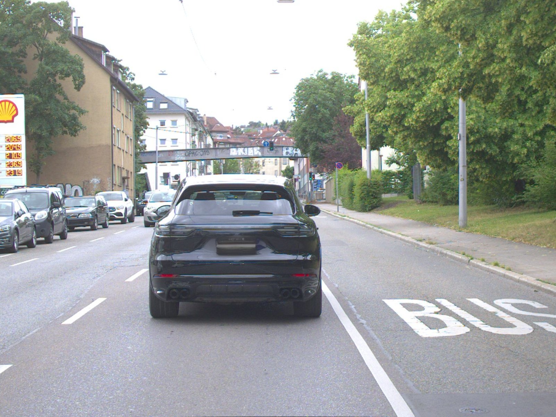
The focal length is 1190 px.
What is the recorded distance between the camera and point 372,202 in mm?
67013

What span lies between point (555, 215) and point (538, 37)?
8.98 meters

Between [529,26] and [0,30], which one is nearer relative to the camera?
[529,26]

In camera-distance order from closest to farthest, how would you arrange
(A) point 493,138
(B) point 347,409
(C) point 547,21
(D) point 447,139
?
(B) point 347,409, (C) point 547,21, (A) point 493,138, (D) point 447,139

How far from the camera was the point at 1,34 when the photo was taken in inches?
3137

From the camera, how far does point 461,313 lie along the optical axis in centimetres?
1449

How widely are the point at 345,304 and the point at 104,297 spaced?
11.4 feet

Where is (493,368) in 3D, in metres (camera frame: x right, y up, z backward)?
(1.82, -1.35, -10.08)

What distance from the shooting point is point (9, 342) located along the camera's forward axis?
1200 centimetres

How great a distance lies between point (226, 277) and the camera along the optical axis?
41.1 feet

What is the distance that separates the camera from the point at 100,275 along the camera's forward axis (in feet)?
69.7

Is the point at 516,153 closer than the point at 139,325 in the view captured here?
No

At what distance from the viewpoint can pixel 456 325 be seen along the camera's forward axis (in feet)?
43.4

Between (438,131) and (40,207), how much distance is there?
14824 mm

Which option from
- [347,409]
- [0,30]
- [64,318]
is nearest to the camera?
[347,409]

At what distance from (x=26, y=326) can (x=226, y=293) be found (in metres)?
2.64

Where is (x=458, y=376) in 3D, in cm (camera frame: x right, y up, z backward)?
(149, -137, -980)

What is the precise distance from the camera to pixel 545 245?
87.5ft

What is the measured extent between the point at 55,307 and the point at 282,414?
8.07 meters

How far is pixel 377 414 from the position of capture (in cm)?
805

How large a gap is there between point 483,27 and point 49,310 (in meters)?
18.6

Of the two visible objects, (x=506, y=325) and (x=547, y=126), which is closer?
(x=506, y=325)

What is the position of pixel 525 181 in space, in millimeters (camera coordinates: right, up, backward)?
(9608, 1030, -46231)
